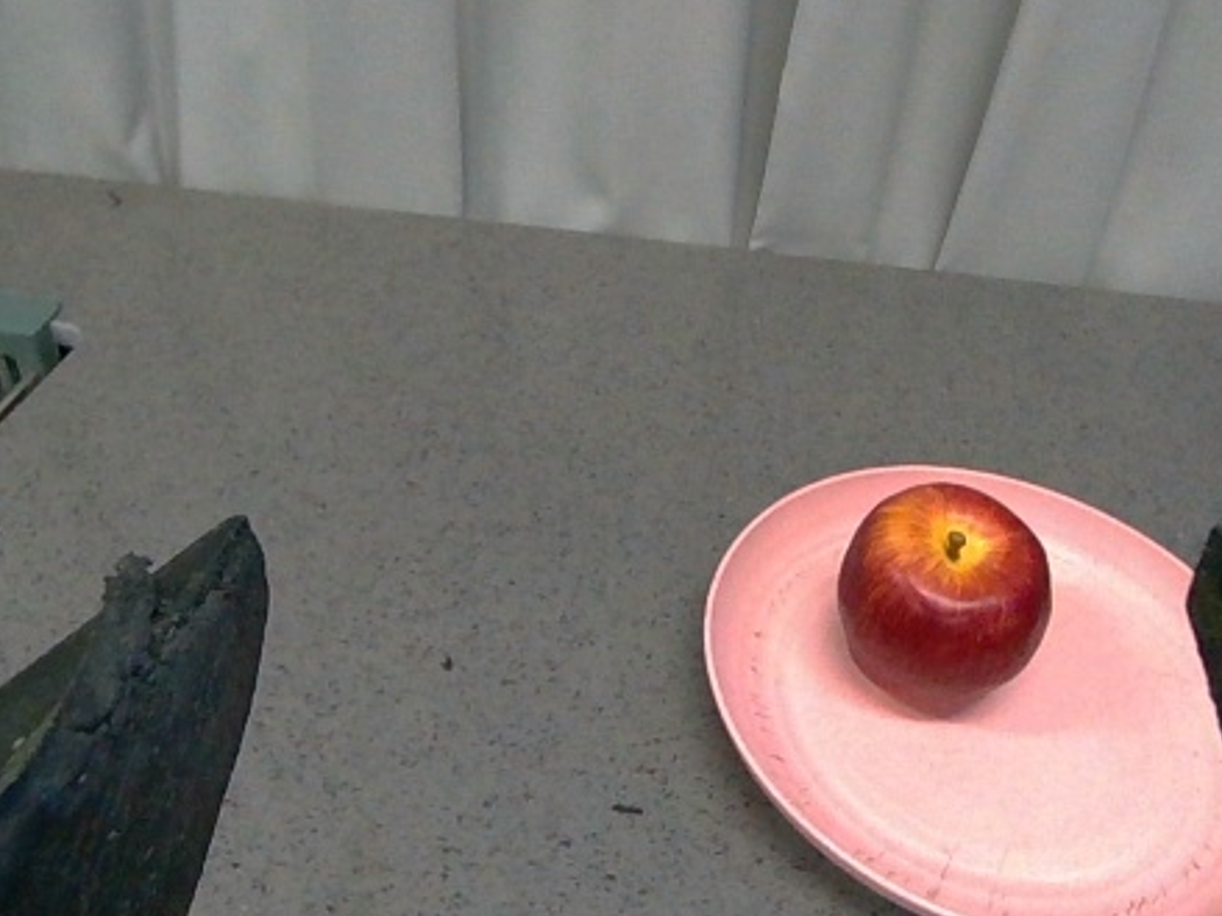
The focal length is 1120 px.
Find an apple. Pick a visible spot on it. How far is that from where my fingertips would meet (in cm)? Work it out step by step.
Where the fingertips would meet: pixel (729, 557), depth ≈ 10.2 cm
Apple: pixel (942, 588), depth ≈ 40.2 cm
Forward = object depth − fingertip depth = 40.2 − 10.2 = 30.0 cm
Right of the fingertips ≈ 10.8 cm
Down from the fingertips ≈ 6.6 cm
Distance = √(forward² + right² + down²) = √(30.0² + 10.8² + 6.6²) = 32.6 cm
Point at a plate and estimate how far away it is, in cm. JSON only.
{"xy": [1067, 819], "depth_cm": 39.9}
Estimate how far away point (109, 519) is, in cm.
50.7
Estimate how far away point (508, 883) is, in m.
0.37
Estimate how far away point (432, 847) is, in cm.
38.0
